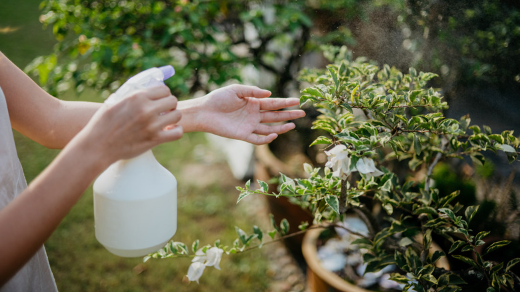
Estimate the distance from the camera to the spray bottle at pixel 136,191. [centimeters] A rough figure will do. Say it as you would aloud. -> sixty-one centimetres
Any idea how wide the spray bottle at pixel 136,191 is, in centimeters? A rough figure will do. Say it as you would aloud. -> eleven centimetres
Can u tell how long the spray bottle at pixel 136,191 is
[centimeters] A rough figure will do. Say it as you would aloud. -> twenty-four centimetres
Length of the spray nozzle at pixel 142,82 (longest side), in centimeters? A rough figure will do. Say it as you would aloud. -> nine centimetres
